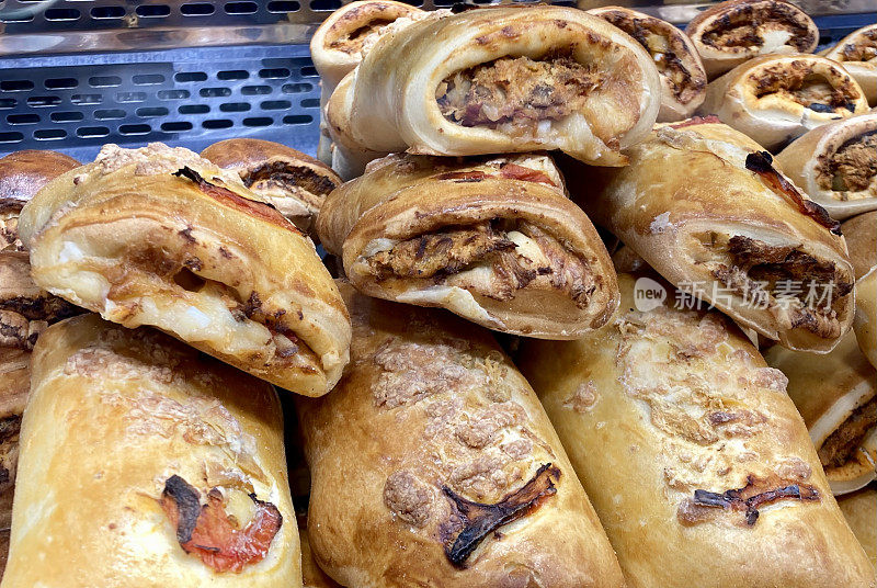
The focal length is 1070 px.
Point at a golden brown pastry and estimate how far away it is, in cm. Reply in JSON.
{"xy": [501, 88], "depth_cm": 32.2}
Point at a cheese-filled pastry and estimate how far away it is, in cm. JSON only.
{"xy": [190, 262], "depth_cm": 27.9}
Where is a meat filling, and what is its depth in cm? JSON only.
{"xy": [491, 255], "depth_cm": 31.3}
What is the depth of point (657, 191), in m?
0.35
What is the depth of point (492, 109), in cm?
32.0
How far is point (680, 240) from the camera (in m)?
0.34
